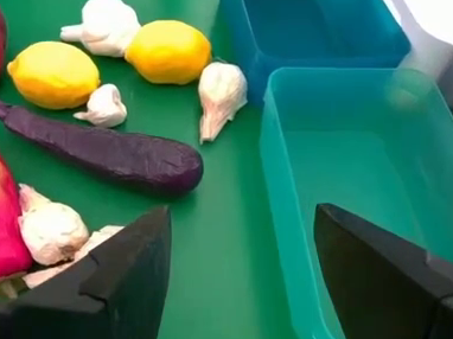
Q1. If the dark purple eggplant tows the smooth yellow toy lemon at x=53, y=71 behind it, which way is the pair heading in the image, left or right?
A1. right

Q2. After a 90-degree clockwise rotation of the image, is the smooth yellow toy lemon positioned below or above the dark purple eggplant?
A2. above

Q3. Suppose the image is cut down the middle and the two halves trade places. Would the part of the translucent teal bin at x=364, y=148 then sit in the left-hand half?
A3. yes

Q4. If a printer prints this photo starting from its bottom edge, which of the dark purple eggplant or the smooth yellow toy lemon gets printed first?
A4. the dark purple eggplant

